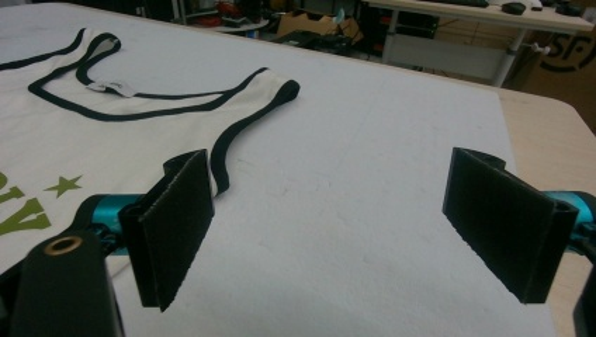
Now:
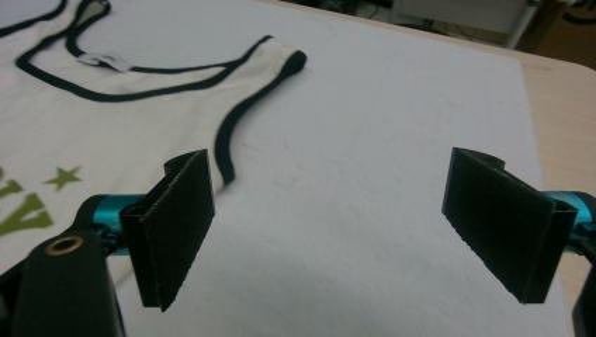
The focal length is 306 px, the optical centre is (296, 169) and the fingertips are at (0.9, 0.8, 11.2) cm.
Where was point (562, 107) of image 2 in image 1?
[539, 132]
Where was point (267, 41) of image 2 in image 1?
[263, 72]
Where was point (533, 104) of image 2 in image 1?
[511, 129]
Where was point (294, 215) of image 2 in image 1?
[285, 221]
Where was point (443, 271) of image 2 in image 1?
[430, 272]
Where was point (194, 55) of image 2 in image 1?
[195, 84]
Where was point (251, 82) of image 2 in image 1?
[247, 106]
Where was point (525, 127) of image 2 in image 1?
[505, 149]
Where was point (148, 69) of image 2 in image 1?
[151, 95]
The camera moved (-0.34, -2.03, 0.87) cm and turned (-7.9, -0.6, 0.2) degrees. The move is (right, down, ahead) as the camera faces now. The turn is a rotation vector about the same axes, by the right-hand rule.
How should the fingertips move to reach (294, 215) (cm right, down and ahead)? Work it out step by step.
In image 1: (285, 221)
Lens distortion: small
With the camera's turn undone = (285, 221) rotated by (7.9, 0.6, -0.2) degrees = (288, 178)
Parallax in y = 178 − 215 = -37 px
Pixels from centre = 178 − 169 = 9 px
Depth = (focal length × move down − pixels from centre × move ahead) / parallax = (306 × (-2.03) − 9 × 0.87) / (-37) = (-621.18 − 7.83) / (-37) = -629.01 / (-37) = 17.0 cm
Right of the camera = (x − centre x) × depth / focal length = (294 − 296) × 17.0 / 306 = -0.1 cm
Down from the camera = (y − centre y) × depth / focal length = (215 − 169) × 17.0 / 306 = 2.6 cm
From the fingertips = (right, down, depth) − fingertips = (-0.1, 2.6, 17.0) − (0.9, 0.8, 11.2) = (-1.0, 1.8, 5.8) cm
Is that point where the fingertips would close? no
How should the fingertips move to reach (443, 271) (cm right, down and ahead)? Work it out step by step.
In image 1: (430, 272)
Lens distortion: small
With the camera's turn undone = (430, 272) rotated by (7.9, 0.6, -0.2) degrees = (429, 227)
Parallax in y = 227 − 271 = -44 px
Pixels from centre = 227 − 169 = 58 px
Depth = (focal length × move down − pixels from centre × move ahead) / parallax = (306 × (-2.03) − 58 × 0.87) / (-44) = (-621.18 − 50.46) / (-44) = -671.64 / (-44) = 15.3 cm
Right of the camera = (x − centre x) × depth / focal length = (443 − 296) × 15.3 / 306 = 7.3 cm
Down from the camera = (y − centre y) × depth / focal length = (271 − 169) × 15.3 / 306 = 5.1 cm
From the fingertips = (right, down, depth) − fingertips = (7.3, 5.1, 15.3) − (0.9, 0.8, 11.2) = (6.4, 4.3, 4.1) cm
Is that point where the fingertips would close? no
